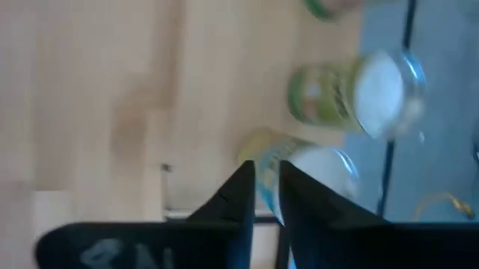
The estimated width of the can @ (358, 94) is 5.6 centimeters.
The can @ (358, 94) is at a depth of 17.1 centimeters.
